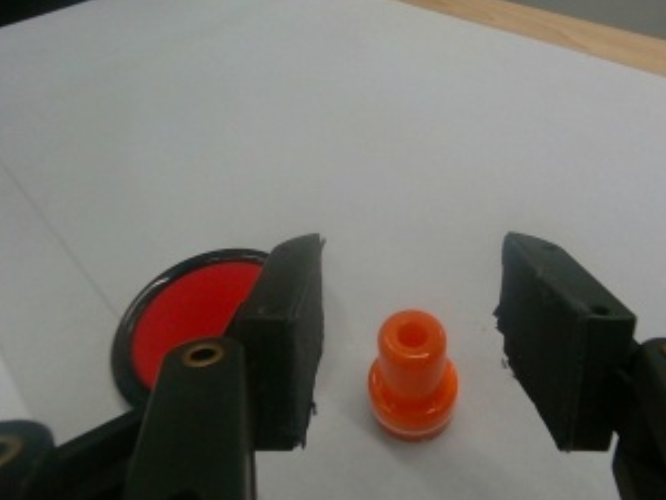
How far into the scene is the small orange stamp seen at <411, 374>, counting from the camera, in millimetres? That's 124 mm.
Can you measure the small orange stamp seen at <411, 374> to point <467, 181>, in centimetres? Looks like 12.3 cm.
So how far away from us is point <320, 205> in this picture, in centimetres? Approximately 21.9 cm.
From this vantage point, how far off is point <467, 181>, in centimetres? Around 22.0 cm.
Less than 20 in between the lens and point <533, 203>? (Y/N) Y
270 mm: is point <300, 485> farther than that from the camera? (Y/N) N
